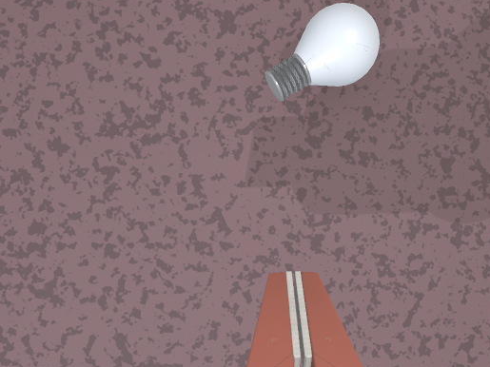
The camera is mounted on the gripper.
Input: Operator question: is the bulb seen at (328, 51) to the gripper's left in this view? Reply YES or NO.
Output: NO
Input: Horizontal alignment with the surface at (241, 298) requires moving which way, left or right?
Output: I'd say left.
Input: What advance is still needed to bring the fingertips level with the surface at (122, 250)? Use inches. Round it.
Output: 1 in or so.
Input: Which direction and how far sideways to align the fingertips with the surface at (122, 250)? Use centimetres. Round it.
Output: Something like 7 cm to the left.
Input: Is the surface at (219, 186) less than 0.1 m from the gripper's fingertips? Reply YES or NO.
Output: YES
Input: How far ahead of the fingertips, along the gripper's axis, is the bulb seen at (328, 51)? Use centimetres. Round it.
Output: 5 cm.
